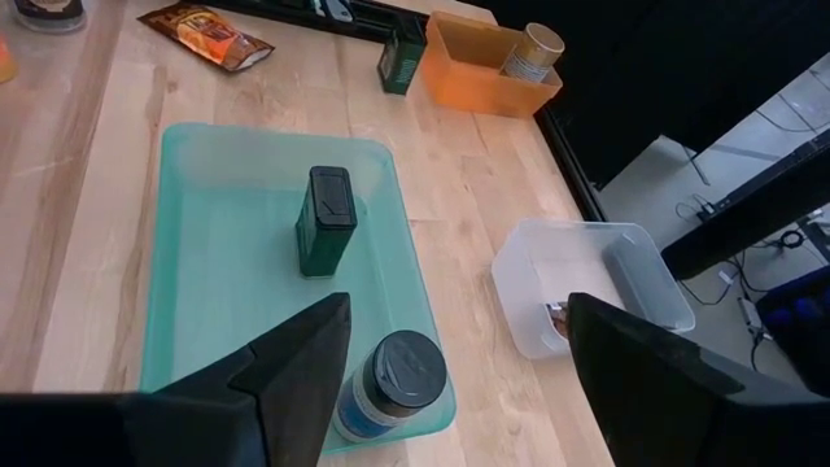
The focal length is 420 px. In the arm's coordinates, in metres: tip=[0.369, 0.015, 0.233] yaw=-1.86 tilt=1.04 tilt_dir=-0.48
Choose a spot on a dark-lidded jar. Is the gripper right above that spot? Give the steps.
Dark-lidded jar: pixel (396, 383)
Spot straight below the gripper: (327, 459)
Gap right in the picture: about 0.018 m
Gap up in the picture: about 0.022 m
Picture right, in the arm's axes = (cos(yaw), sin(yaw)) = (cos(-1.86), sin(-1.86)) = (-0.285, -0.958)
Picture up, in the arm's axes = (-sin(yaw), cos(yaw)) = (0.958, -0.285)
Move = gap right * picture right + gap up * picture up = 0.018 * (-0.285, -0.958) + 0.022 * (0.958, -0.285) = (0.016, -0.024) m
Target = tip + move = (0.369, 0.015) + (0.016, -0.024) = (0.385, -0.009) m
Distance to move = sqrt(0.016^2 + (-0.024)^2) = 0.029 m
Lined up (within 0.02 m)? 0.029 >= 0.02, so no
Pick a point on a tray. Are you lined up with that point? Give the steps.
Tray: pixel (228, 286)
Spot straight below the gripper: (327, 459)
Gap right in the picture: about -0.095 m
Gap up in the picture: about 0.119 m
Picture right, in the arm's axes = (cos(yaw), sin(yaw)) = (cos(-1.86), sin(-1.86)) = (-0.285, -0.958)
Picture up, in the arm's axes = (-sin(yaw), cos(yaw)) = (0.958, -0.285)
Move = gap right * picture right + gap up * picture up = -0.095 * (-0.285, -0.958) + 0.119 * (0.958, -0.285) = (0.141, 0.057) m
Target = tip + move = (0.369, 0.015) + (0.141, 0.057) = (0.510, 0.072) m
Distance to move = sqrt(0.141^2 + 0.057^2) = 0.152 m
Lined up (within 0.02 m)? 0.152 >= 0.02, so no
